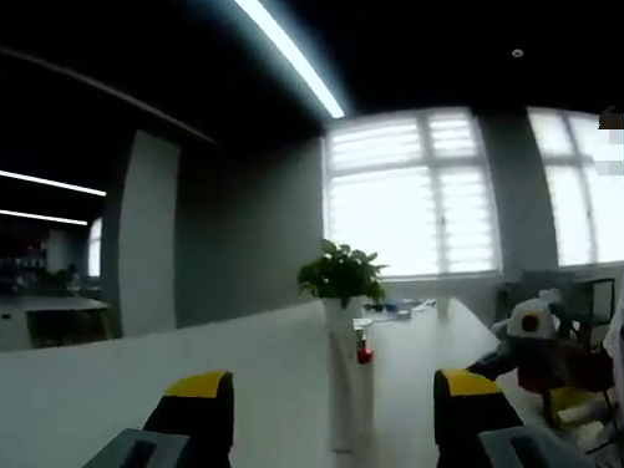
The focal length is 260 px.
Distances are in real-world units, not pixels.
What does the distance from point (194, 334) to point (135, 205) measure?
2095 millimetres

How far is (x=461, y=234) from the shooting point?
219.2 cm

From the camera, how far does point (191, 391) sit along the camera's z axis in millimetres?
79

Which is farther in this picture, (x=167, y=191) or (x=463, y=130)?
(x=167, y=191)

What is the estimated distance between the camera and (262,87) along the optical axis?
233.8cm

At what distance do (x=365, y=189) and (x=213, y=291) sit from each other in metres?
2.163

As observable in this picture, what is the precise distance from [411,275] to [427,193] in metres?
0.815

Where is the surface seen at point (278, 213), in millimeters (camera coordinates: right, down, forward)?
(-367, -225, 2869)

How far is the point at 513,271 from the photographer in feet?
6.141

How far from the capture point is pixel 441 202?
2312 mm

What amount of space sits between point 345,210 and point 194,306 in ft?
7.523

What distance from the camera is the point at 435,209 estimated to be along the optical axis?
232.5cm

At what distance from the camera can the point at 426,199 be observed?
2.375m

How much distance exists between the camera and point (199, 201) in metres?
3.383

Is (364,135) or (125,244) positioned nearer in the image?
(125,244)

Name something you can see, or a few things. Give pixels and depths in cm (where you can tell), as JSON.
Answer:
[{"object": "potted plant", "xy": [341, 274], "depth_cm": 102.8}, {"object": "tall white tube", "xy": [344, 382], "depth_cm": 22.1}, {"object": "red-banded white bottle", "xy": [361, 351]}, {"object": "white table", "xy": [105, 388]}]

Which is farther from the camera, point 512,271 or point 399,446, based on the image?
point 512,271

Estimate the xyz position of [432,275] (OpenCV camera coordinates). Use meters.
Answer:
(1.106, 0.372, 2.222)
